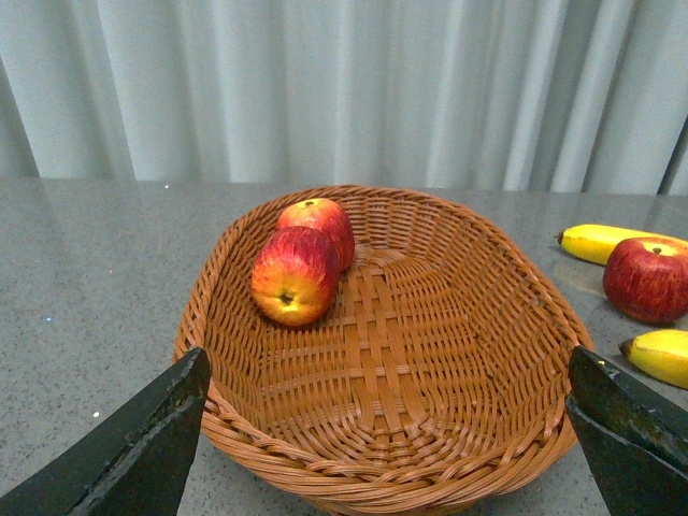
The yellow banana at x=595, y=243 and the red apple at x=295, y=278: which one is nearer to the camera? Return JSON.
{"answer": "red apple"}

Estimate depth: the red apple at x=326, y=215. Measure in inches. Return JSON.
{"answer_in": 14.2}

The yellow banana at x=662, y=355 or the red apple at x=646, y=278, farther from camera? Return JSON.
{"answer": "red apple"}

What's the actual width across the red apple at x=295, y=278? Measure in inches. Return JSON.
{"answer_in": 2.5}

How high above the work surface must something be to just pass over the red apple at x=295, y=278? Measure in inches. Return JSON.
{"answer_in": 3.1}

